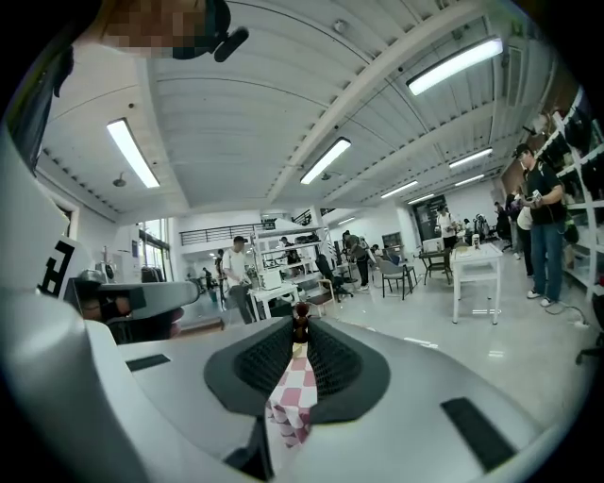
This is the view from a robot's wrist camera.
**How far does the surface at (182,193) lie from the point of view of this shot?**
2.01 metres.

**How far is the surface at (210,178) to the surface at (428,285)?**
4.81 metres.

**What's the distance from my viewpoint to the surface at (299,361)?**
0.55 metres.

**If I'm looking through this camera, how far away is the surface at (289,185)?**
3.23 metres.

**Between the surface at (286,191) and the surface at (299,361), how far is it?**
3.50 metres.

